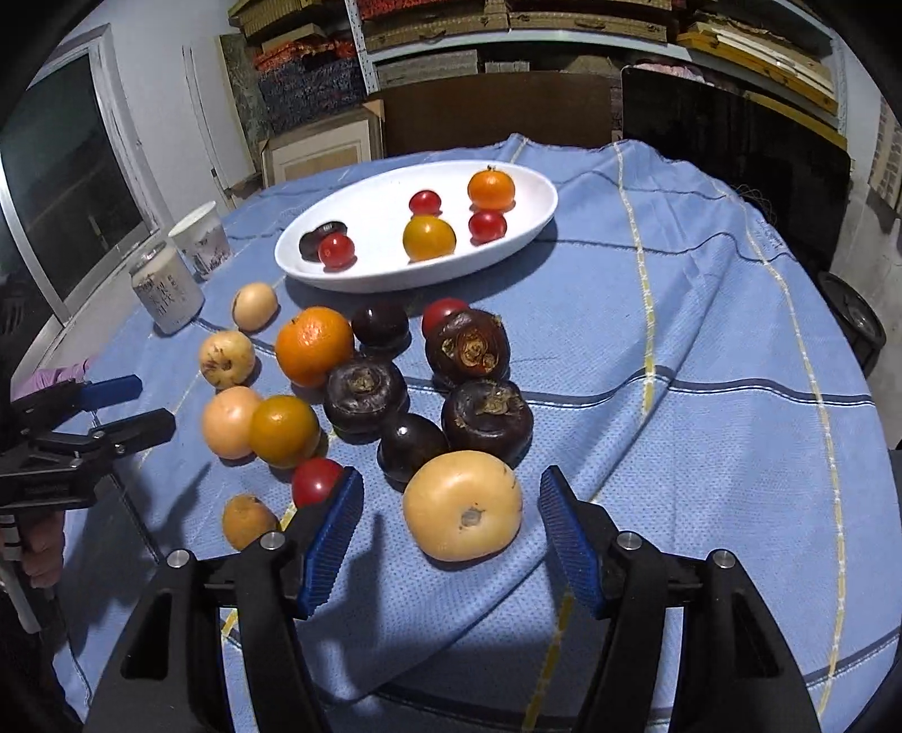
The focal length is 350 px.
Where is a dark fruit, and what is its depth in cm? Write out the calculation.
Location: (486, 416)
Endpoints: (443, 406), (532, 428)
Size in pixels = sqrt((532 - 443)**2 + (428 - 406)**2) = 92 px
Physical size ~ 4.0 cm
Depth = focal length * physical size / size in pixels = 350 * 4.0 / 92 = 15.2 cm
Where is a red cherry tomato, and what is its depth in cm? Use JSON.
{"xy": [486, 225], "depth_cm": 24.1}
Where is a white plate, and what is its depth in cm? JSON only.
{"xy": [374, 210], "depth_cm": 34.9}
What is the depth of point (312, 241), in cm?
26.8
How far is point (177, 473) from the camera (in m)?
0.170
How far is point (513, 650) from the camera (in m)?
0.099
